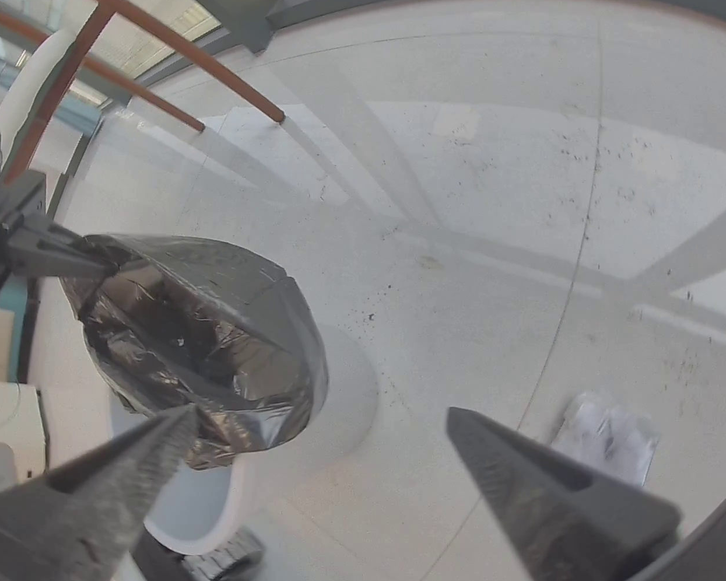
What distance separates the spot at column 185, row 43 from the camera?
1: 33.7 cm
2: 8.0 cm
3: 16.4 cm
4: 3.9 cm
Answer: 1
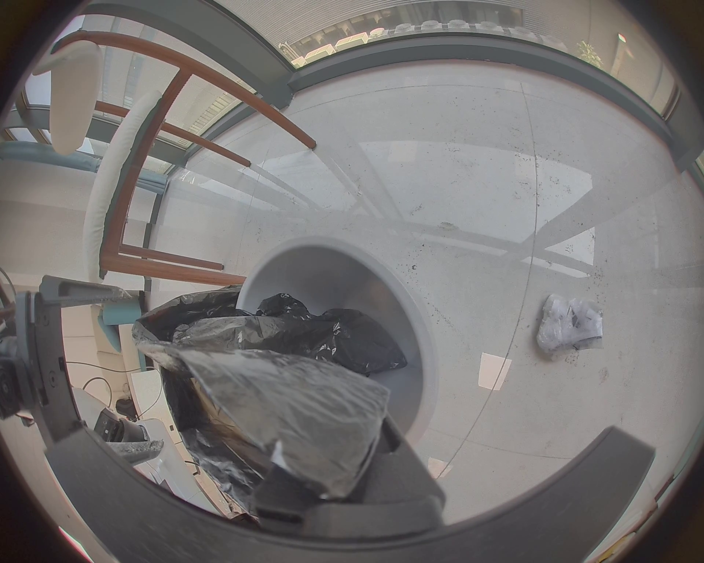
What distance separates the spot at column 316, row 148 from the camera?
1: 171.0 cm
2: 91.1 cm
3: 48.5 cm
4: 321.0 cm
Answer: 3
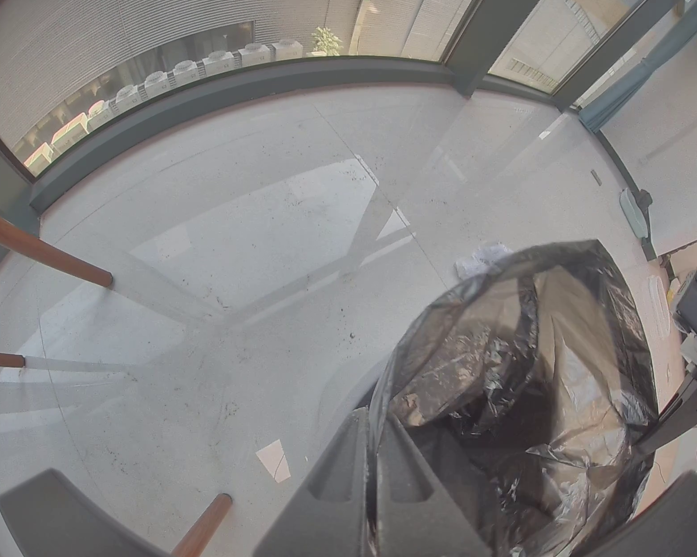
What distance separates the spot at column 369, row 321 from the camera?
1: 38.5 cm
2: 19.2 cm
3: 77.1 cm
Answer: 1
